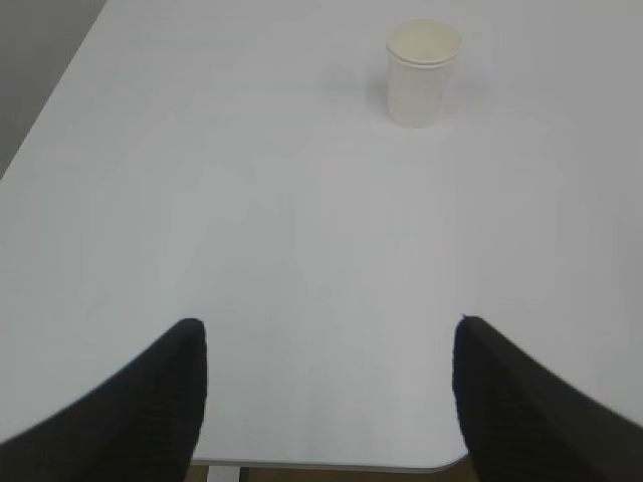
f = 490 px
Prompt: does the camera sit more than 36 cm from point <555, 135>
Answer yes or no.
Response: yes

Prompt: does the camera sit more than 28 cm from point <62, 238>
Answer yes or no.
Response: yes

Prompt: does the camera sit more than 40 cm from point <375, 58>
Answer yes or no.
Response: yes

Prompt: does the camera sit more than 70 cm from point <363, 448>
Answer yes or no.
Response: no

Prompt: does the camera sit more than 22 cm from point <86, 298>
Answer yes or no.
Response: yes

